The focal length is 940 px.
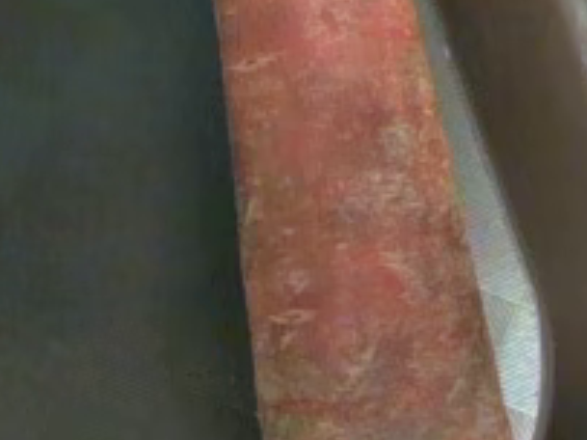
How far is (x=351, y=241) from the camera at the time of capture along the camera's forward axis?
3.63 inches

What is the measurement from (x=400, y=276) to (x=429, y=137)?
0.049 ft

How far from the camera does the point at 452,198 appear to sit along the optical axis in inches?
3.81

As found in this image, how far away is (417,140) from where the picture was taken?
9.4cm

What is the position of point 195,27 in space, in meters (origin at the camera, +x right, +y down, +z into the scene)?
(-0.011, -0.023, 0.112)

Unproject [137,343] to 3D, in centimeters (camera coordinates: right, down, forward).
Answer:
(-1.8, 1.5, 11.5)

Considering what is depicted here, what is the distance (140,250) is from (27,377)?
0.78 inches

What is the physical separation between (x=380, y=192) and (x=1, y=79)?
1.87 inches

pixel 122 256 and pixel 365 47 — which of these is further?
pixel 122 256

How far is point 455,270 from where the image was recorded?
9.5 cm

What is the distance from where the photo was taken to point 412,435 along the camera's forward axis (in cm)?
9.1

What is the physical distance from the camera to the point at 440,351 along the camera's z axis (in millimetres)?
92

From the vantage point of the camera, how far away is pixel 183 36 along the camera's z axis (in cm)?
11.2

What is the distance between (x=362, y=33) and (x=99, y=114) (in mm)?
35

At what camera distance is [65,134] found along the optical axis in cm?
11.1

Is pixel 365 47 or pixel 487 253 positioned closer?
pixel 365 47

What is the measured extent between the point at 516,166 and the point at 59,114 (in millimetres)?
55

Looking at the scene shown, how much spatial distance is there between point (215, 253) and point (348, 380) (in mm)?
30

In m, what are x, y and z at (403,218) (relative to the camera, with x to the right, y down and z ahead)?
(0.011, 0.000, 0.093)

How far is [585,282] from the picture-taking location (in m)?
0.114

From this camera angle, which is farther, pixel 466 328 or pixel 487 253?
pixel 487 253
